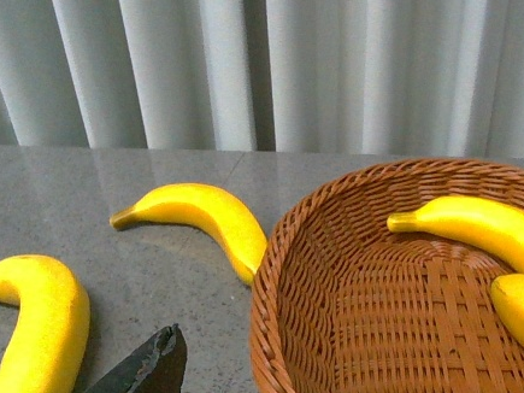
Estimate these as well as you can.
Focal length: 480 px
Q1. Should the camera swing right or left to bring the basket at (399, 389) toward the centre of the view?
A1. right

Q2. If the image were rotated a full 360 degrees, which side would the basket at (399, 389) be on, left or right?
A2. right

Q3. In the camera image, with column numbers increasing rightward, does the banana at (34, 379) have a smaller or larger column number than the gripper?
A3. smaller

